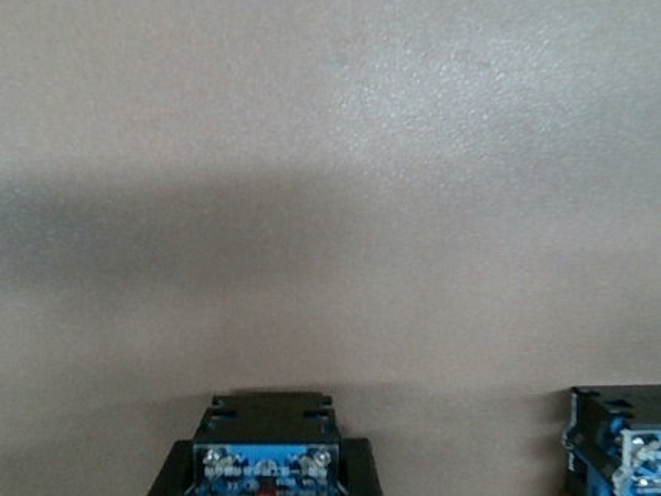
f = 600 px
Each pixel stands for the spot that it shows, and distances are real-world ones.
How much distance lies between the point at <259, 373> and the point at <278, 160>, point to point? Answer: around 5.7 cm
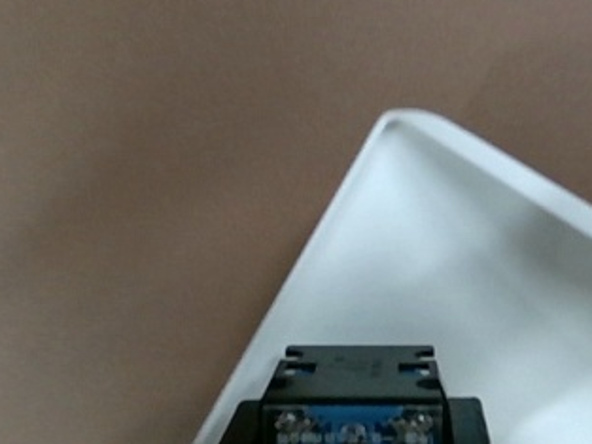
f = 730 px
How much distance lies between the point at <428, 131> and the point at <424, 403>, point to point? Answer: around 12.3 cm
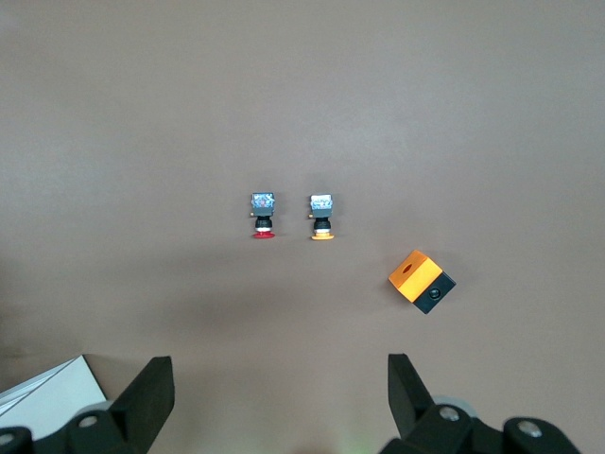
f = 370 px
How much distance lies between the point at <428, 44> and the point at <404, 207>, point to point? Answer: around 27.5 cm
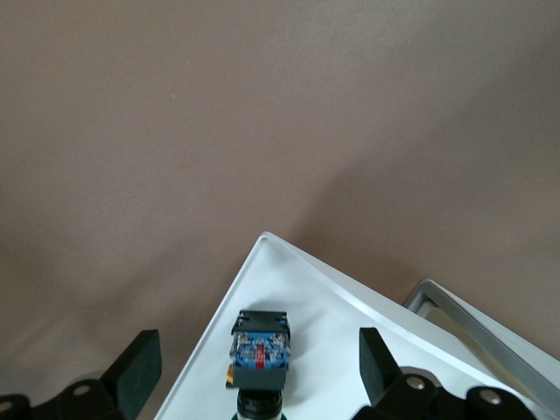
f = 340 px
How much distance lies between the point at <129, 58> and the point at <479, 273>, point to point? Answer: around 35.5 cm
